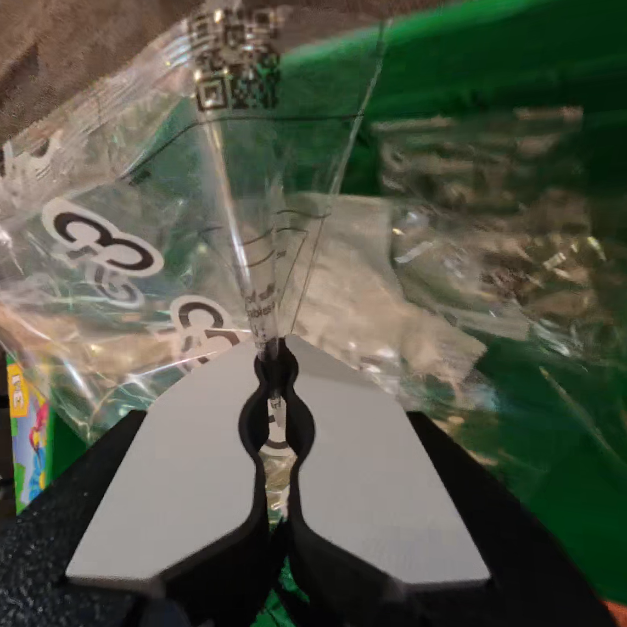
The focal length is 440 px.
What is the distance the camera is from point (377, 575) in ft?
0.200

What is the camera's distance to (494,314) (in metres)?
0.172

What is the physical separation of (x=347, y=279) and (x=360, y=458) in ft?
0.404

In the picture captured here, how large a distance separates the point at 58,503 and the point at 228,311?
8.4 centimetres

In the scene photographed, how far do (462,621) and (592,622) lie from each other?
0.056 feet

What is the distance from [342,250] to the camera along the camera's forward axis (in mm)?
197

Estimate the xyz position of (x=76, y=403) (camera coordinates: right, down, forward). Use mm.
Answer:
(-98, 37, 170)

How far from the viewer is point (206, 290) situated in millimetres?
142

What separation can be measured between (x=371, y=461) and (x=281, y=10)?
0.084 metres

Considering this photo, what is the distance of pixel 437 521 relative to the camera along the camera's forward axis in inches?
2.76

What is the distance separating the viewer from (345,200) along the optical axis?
193 mm

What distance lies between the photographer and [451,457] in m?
0.084

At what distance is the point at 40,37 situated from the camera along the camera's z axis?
1946 millimetres

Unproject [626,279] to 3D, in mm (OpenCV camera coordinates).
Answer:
(103, -9, 159)

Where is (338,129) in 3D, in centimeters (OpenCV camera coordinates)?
(0.5, -4.0, 10.8)

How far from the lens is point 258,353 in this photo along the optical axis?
113 millimetres
